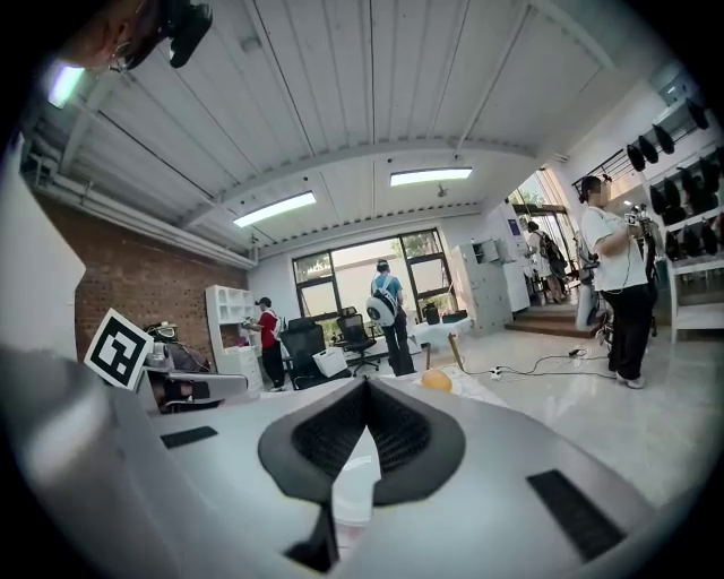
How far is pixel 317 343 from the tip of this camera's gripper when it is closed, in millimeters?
2005

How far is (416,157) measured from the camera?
6.594ft

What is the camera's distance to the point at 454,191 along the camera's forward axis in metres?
2.966

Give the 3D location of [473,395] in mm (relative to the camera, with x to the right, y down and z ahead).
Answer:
(255, 246, 334)

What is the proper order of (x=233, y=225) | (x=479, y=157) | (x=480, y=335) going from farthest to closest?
(x=480, y=335) → (x=233, y=225) → (x=479, y=157)

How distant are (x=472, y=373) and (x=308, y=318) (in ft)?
6.870

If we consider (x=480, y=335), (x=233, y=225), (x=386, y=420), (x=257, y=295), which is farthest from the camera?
(x=257, y=295)

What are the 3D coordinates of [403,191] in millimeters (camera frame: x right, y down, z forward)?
(664, -1834, 2818)

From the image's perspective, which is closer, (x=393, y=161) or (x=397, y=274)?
(x=393, y=161)

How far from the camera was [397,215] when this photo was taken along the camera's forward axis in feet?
11.670

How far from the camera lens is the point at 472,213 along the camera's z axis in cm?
352.0

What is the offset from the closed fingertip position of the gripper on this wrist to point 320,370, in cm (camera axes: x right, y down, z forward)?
(-47.1, 75.8, 155.4)

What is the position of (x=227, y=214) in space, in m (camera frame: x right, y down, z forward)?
(-2.207, -1.246, 2.147)

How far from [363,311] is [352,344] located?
100.0cm

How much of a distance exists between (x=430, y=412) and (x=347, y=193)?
306.9 cm

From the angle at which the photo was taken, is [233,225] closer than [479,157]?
No

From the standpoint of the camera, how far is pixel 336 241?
372.8 cm

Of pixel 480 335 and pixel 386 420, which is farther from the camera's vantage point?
pixel 480 335

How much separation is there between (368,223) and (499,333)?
3478mm

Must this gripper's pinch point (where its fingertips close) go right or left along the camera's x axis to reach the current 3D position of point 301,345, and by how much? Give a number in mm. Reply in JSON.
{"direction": "left", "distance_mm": 734}

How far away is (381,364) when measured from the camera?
2882 mm

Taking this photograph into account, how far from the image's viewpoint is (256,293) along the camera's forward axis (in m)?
3.530

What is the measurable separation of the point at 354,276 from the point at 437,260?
1.968 metres

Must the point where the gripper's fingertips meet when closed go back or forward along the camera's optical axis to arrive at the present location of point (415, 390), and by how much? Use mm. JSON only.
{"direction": "back", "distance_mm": 20}

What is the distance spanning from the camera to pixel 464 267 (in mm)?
3069

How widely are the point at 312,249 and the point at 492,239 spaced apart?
151.24 inches

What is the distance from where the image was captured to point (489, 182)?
2.673 m
